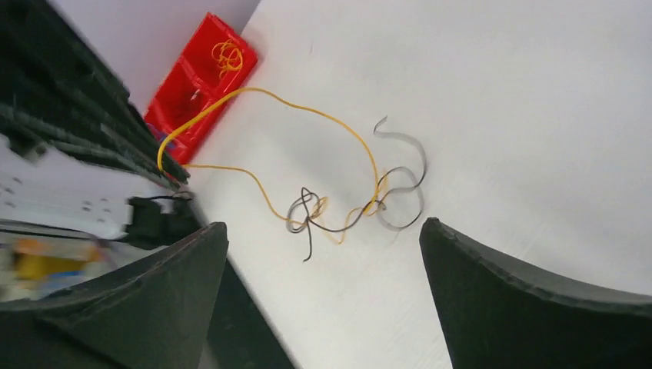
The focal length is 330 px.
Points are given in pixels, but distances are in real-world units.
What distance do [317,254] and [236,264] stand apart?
0.575ft

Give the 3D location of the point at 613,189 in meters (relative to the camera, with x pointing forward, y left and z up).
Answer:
(0.303, -0.274, -0.008)

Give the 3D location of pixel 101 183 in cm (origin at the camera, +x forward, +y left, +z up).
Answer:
(85.7, 57.4, -0.4)

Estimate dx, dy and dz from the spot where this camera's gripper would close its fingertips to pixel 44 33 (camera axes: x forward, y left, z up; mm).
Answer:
(17, 137, 92)

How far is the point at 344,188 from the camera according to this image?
484mm

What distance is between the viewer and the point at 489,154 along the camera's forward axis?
377 mm

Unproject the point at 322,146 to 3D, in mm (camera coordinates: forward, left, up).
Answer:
(531, -1, 58)

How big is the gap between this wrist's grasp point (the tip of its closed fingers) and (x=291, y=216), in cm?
38.4

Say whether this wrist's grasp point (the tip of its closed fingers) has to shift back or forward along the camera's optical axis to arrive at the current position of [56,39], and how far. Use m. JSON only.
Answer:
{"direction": "forward", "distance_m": 0.021}

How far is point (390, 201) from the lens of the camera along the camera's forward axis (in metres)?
0.435

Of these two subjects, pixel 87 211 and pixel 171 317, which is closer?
pixel 171 317

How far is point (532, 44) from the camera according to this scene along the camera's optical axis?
1.249ft

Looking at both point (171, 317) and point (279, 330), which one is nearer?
point (171, 317)

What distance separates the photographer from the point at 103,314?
0.217 feet

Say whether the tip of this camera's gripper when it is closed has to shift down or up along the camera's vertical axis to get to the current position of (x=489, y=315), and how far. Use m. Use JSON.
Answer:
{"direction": "down", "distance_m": 0.018}

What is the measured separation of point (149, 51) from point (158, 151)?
0.669 metres

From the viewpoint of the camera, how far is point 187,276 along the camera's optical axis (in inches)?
4.11

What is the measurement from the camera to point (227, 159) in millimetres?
673

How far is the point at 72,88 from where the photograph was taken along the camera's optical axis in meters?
0.177

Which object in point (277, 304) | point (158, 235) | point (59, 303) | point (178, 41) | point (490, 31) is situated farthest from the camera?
point (178, 41)

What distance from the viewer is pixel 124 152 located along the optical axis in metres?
0.196

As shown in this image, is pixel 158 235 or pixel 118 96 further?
pixel 158 235

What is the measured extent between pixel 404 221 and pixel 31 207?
0.515 m

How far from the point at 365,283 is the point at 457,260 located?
33.5 centimetres

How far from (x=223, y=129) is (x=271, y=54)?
0.617ft

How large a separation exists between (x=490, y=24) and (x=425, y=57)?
0.086m

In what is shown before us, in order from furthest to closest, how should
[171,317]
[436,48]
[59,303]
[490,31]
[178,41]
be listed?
[178,41] → [436,48] → [490,31] → [171,317] → [59,303]
